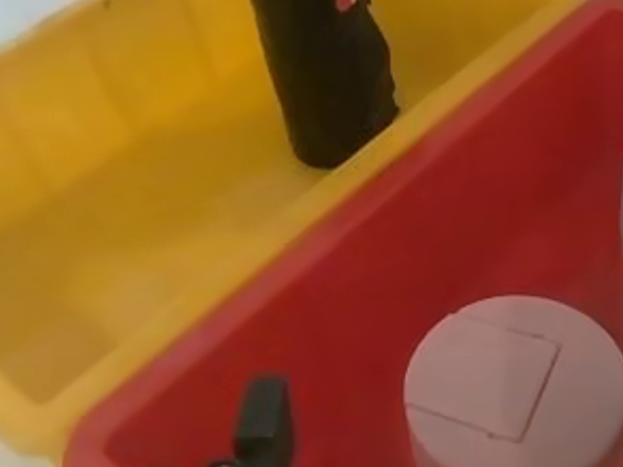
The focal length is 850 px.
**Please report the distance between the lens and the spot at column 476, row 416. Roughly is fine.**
It's about 7 inches away.

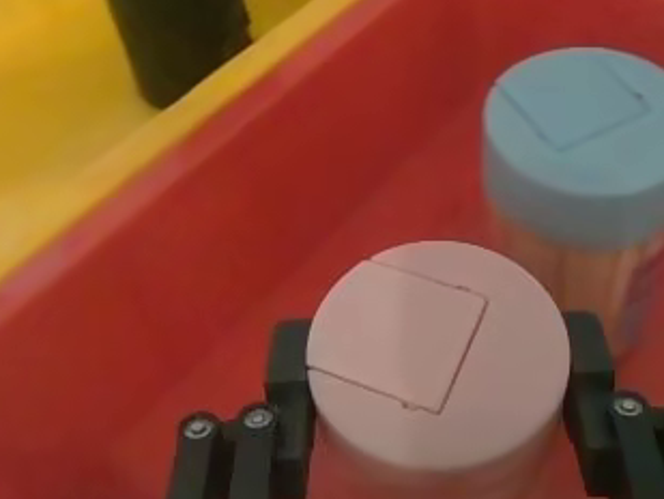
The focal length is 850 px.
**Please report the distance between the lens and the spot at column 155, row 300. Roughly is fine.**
It's about 9 inches away.

